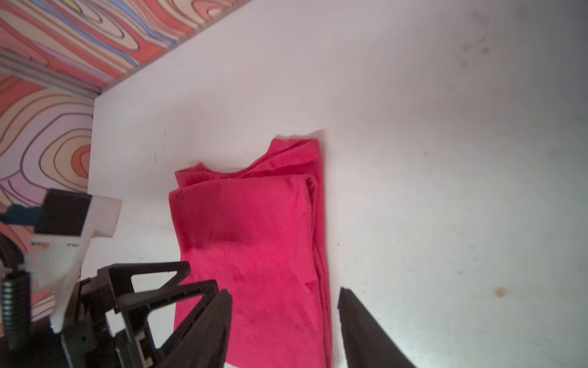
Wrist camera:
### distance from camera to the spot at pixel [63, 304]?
5.9 inches

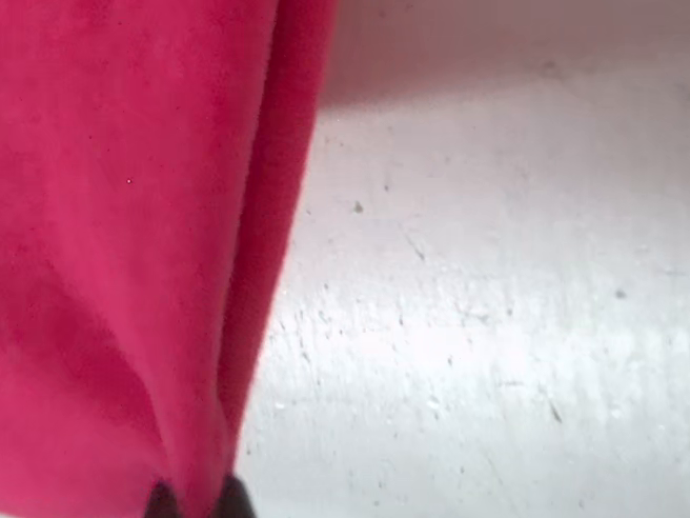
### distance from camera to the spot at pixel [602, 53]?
5.6 inches

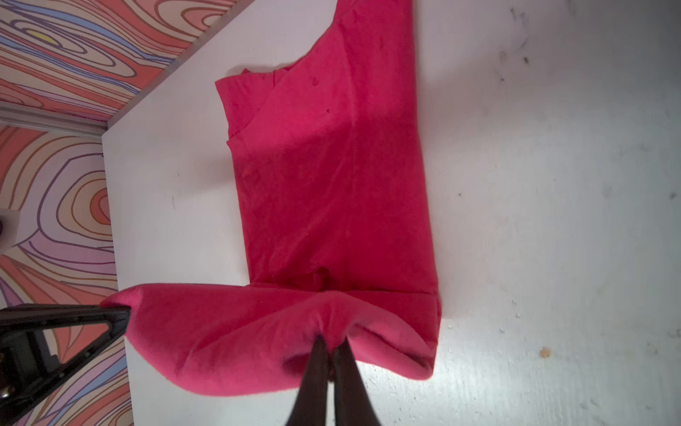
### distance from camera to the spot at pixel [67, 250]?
21.8 inches

